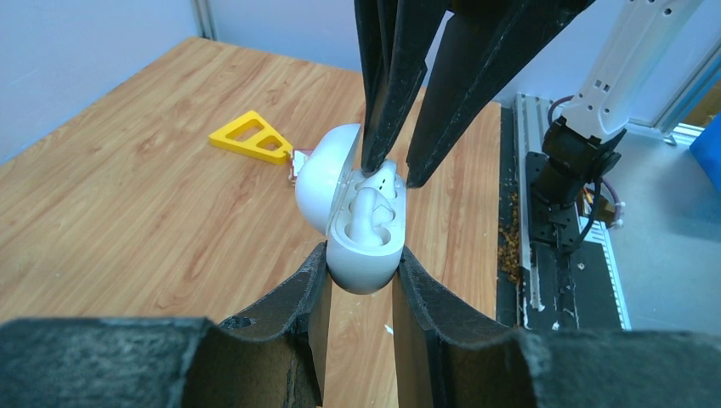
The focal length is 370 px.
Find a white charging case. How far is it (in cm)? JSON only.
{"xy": [361, 258], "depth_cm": 10.8}
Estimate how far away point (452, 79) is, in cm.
12.6
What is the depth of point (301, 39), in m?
0.829
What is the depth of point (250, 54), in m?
0.795
